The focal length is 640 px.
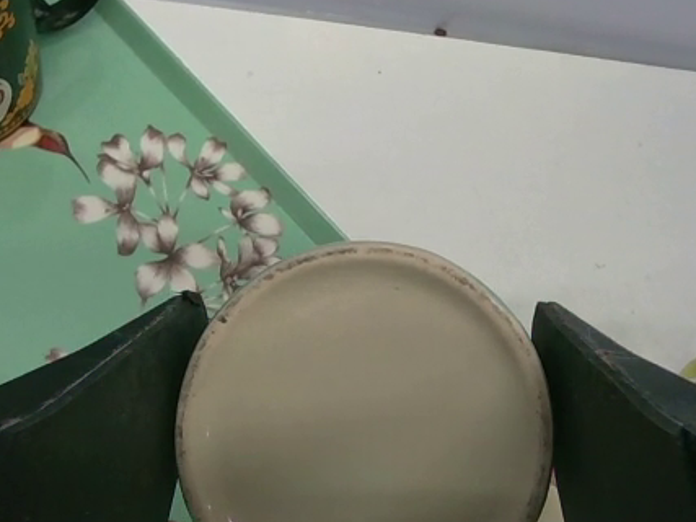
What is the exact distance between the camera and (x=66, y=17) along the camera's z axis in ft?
1.266

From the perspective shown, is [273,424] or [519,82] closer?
[273,424]

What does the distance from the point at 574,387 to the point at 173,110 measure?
0.350 metres

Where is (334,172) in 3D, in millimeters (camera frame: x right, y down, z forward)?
(-8, -60, 434)

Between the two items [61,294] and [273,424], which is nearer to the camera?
[273,424]

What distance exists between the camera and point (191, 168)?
39.5 cm

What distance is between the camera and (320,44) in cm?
47.0

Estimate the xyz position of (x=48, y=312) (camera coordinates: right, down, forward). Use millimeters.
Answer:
(-154, 26, 339)

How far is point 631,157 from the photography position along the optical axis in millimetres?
544

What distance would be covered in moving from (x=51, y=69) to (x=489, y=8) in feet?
1.099

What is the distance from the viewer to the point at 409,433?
0.119m

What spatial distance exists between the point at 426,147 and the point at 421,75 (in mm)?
65

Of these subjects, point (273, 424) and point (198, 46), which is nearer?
point (273, 424)

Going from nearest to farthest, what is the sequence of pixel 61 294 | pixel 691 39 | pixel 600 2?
1. pixel 61 294
2. pixel 600 2
3. pixel 691 39

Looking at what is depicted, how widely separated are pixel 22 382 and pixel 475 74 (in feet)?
1.559

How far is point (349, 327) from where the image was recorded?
0.121 meters

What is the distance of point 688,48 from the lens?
0.604m

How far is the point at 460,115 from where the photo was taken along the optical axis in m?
0.493

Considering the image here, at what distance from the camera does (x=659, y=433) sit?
2.94 inches

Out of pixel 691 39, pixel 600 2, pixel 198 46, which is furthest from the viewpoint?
pixel 691 39

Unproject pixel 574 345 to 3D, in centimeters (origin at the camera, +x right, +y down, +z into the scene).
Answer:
(4.0, 1.5, 11.1)

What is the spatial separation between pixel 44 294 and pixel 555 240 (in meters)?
0.345

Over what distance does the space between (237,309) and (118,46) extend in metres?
0.343
